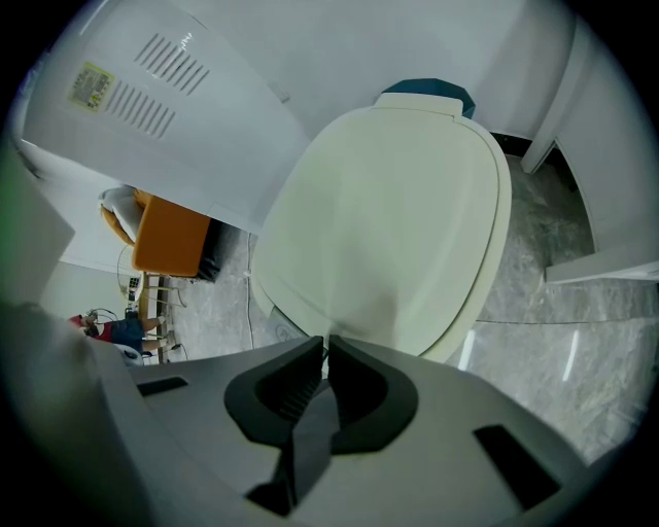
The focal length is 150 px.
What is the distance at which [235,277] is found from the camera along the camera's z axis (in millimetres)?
851

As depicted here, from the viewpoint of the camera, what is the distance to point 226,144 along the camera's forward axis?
0.210 metres

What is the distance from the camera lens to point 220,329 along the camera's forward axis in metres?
0.864

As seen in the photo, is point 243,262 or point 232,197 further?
point 243,262

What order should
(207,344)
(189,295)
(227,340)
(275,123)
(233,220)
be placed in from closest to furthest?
(275,123) → (233,220) → (227,340) → (207,344) → (189,295)

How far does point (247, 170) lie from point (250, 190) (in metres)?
0.049

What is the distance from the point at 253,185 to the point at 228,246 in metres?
0.818

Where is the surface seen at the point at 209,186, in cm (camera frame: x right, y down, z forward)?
(-24.2, -14.6, 24.6)

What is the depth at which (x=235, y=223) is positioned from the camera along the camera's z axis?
346 mm

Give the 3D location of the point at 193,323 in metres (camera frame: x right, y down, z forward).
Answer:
(-1.233, 0.568, 1.062)

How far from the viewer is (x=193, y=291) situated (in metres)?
1.110

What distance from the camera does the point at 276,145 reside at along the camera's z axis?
268 mm

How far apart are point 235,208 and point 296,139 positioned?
0.674 ft

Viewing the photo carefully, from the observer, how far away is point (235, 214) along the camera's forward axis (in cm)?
32.9

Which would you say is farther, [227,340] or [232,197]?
[227,340]

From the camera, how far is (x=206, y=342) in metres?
0.937

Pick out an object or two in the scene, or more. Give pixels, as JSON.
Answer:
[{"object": "lid", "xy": [396, 195]}]

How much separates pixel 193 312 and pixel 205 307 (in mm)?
295
